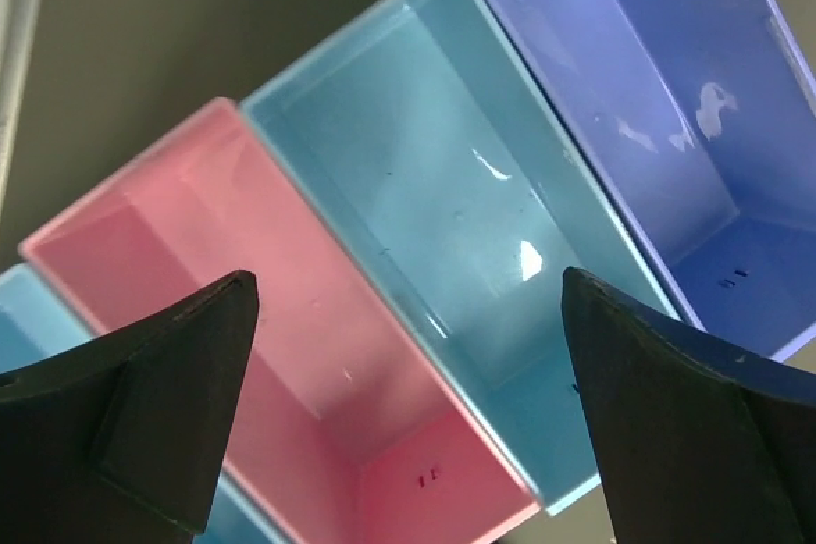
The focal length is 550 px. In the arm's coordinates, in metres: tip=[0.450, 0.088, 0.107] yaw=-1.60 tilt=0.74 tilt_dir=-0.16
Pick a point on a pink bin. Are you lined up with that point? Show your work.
Pink bin: pixel (355, 445)
Going straight down, the gripper lands at: (386, 228)
Offset right in the image ≈ -0.015 m
Offset up in the image ≈ -0.102 m
Image right, in the arm's axes = (cos(yaw), sin(yaw)) = (cos(-1.60), sin(-1.60)) = (-0.029, -1.000)
Image up, in the arm's axes = (-sin(yaw), cos(yaw)) = (1.000, -0.029)
Move = offset right · image right + offset up · image up = -0.015 · (-0.029, -1.000) + (-0.102) · (1.000, -0.029) = (-0.102, 0.018) m
New position = tip + move = (0.450, 0.088) + (-0.102, 0.018) = (0.348, 0.106) m
Distance to move = √((-0.102)² + 0.018²) = 0.104 m
Lined up (within 0.02 m)? 0.104 ≥ 0.02, so no
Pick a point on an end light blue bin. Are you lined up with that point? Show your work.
End light blue bin: pixel (413, 130)
Going straight down, the gripper lands at: (386, 228)
Offset right in the image ≈ 0.011 m
Offset up in the image ≈ 0.041 m
Image right, in the arm's axes = (cos(yaw), sin(yaw)) = (cos(-1.60), sin(-1.60)) = (-0.029, -1.000)
Image up, in the arm's axes = (-sin(yaw), cos(yaw)) = (1.000, -0.029)
Move = offset right · image right + offset up · image up = 0.011 · (-0.029, -1.000) + 0.041 · (1.000, -0.029) = (0.041, -0.012) m
New position = tip + move = (0.450, 0.088) + (0.041, -0.012) = (0.491, 0.076) m
Distance to move = √(0.041² + (-0.012)²) = 0.043 m
Lined up (within 0.02 m)? 0.043 ≥ 0.02, so no
